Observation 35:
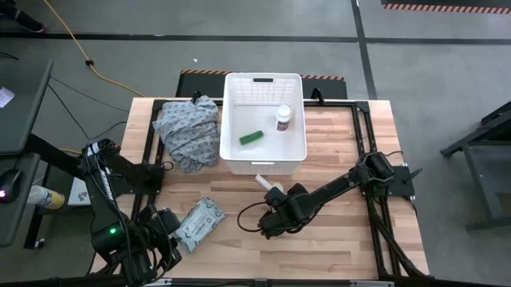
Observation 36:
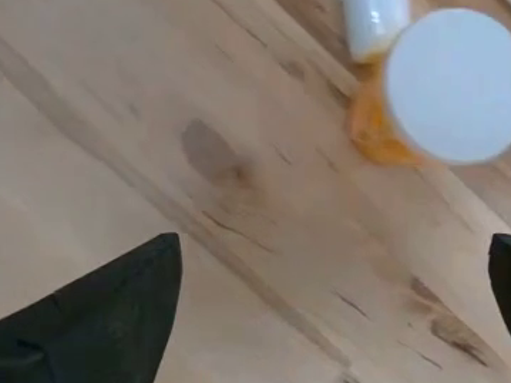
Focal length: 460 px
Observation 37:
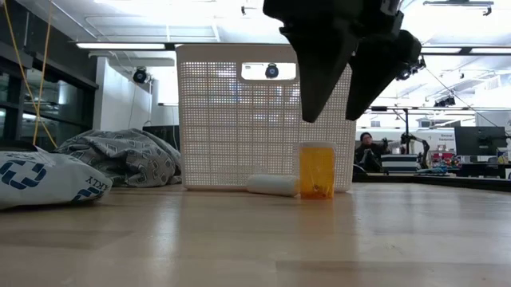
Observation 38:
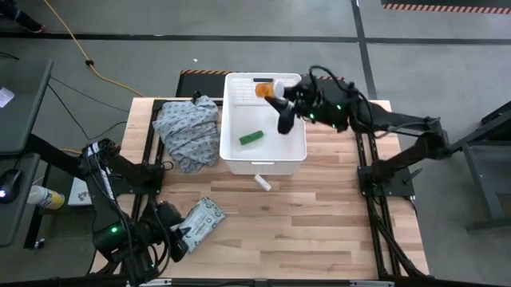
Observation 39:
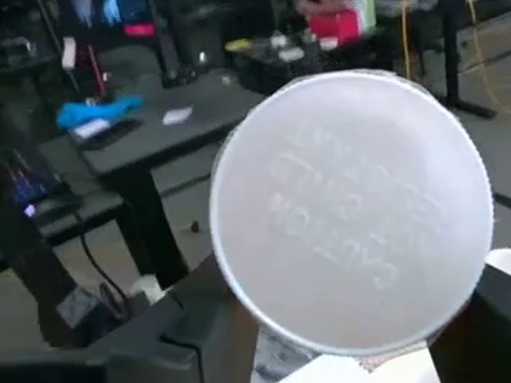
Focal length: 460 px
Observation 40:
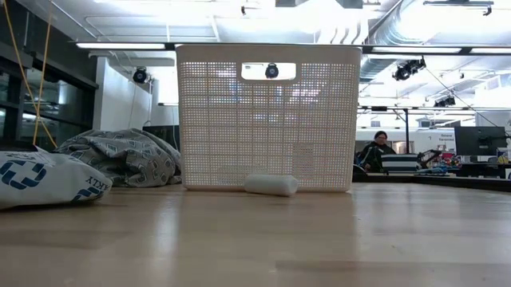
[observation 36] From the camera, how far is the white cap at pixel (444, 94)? 12.7 cm.
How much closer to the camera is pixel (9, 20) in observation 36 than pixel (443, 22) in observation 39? 270.1 cm.
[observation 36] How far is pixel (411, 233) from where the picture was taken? 19.2 cm.
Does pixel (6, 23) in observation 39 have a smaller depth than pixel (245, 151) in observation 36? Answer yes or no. No.
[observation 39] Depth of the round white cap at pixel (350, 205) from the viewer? 7.4 cm.
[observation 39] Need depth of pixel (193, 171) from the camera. 316.0 cm.
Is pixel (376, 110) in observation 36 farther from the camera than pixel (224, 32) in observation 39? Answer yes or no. No.
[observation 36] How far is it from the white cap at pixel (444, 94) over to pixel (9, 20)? 16.8 cm.
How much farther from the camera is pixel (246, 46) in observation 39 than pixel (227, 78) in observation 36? 252.2 cm.
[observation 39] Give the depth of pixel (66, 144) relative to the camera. 144.7 cm.
